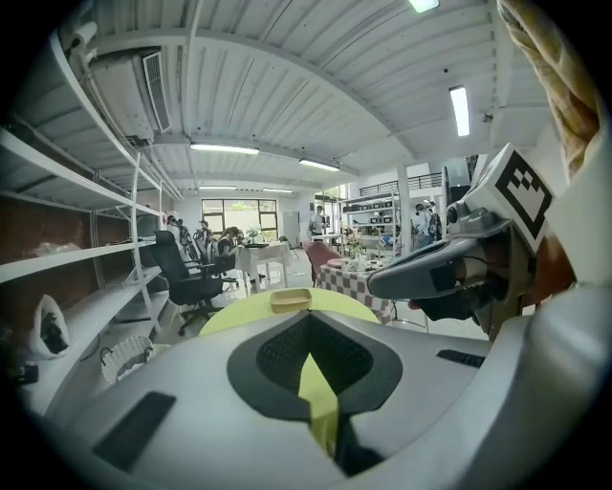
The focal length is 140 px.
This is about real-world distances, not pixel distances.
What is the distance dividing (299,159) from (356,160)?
172.8cm

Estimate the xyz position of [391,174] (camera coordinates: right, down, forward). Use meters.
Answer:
(3.213, -2.546, 4.719)

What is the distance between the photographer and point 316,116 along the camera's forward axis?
2.061 m

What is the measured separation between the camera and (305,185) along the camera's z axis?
5375mm

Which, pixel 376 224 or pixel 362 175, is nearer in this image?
pixel 376 224

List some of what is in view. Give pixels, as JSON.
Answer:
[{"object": "tray", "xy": [290, 300]}]

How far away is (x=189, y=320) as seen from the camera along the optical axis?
1.326 meters

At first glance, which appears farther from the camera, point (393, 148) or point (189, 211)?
point (189, 211)

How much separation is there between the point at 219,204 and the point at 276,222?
236.3 cm

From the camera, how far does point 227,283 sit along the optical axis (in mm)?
2752

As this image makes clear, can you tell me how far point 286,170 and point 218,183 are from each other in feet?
8.041

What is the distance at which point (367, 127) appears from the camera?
230.3 centimetres

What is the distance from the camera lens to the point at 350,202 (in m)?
4.652

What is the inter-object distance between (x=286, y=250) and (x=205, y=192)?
15.441 feet

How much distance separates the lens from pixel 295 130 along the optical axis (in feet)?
8.045

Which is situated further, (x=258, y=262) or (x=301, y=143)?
(x=301, y=143)

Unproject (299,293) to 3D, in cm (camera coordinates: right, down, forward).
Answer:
(-3.0, 23.2, 62.8)

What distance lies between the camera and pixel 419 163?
3059 mm
